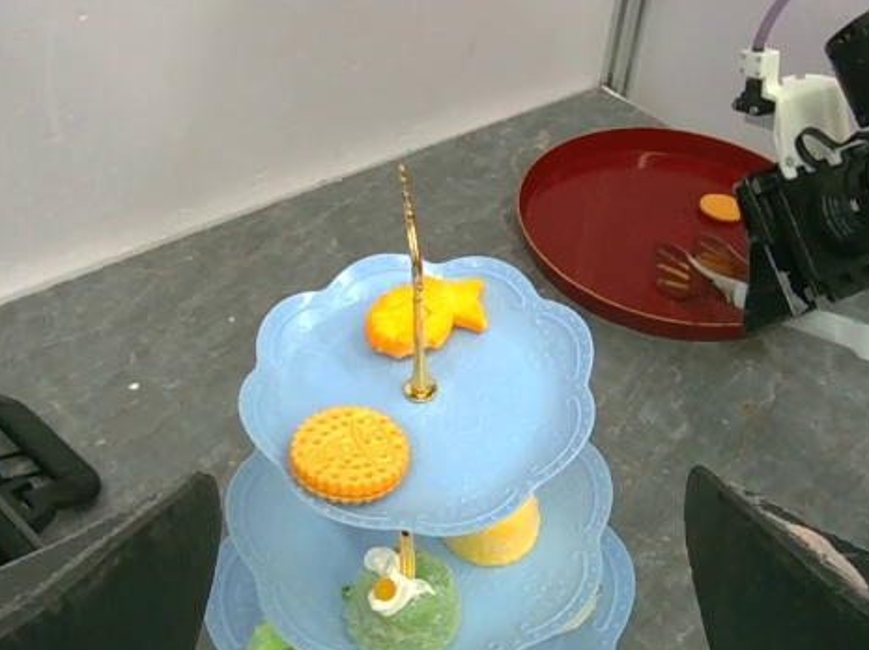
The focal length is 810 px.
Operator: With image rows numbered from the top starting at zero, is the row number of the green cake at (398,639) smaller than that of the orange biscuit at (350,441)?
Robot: No.
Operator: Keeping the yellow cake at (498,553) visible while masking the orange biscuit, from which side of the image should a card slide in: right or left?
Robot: Left.
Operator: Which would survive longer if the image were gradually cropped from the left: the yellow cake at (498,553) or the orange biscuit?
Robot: The yellow cake.
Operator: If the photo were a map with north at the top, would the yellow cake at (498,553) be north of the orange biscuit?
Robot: No.
